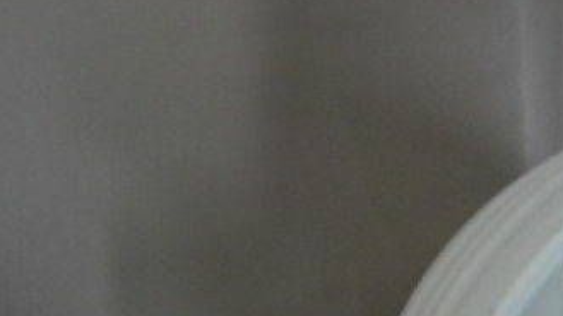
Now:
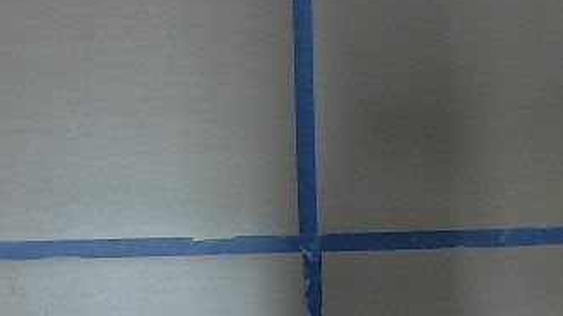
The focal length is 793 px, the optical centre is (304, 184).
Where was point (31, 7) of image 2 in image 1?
out of view
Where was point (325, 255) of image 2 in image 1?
out of view
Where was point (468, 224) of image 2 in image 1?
out of view
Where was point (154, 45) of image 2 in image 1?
out of view
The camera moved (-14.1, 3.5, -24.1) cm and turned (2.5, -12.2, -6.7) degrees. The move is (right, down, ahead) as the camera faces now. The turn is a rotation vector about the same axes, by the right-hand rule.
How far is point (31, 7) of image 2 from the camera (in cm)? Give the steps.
Match in image 1: out of view, so can't triangulate
Depth ≈ 40.4 cm
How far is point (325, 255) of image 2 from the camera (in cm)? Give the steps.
Match in image 1: out of view, so can't triangulate
Depth ≈ 42.6 cm
